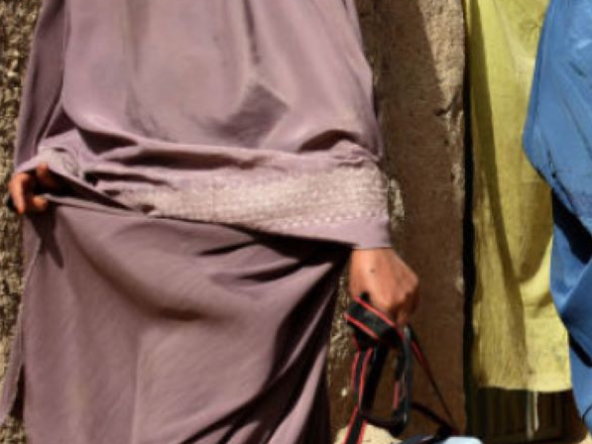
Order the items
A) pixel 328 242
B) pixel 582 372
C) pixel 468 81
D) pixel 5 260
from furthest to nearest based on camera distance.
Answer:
pixel 468 81
pixel 582 372
pixel 5 260
pixel 328 242

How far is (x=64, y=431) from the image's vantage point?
8.89 ft

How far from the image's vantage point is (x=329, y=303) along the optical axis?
2612 mm

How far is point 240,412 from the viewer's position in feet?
8.30

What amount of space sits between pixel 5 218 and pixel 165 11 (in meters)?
0.87

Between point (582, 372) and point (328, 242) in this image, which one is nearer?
point (328, 242)

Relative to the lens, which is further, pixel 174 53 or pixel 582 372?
pixel 582 372

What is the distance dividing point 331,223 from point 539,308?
9.54 feet

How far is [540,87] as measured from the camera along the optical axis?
14.2 ft

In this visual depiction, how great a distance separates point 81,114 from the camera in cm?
266

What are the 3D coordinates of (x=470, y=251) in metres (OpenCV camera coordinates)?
(0.59, 0.10, 5.34)

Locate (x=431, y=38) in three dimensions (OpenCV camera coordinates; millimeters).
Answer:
(438, -594, 5082)

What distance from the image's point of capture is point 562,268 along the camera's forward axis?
4203mm

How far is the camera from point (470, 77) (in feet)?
17.4

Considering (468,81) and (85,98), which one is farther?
(468,81)

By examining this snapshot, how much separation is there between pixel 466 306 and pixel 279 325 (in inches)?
113

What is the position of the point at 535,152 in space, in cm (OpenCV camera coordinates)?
(65, -19, 427)

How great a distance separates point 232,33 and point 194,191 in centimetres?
27

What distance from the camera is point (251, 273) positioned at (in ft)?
8.34

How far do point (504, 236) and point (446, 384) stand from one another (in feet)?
1.76

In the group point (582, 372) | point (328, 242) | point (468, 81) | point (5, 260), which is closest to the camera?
point (328, 242)

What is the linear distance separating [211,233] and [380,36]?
238cm

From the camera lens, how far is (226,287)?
2.54 m
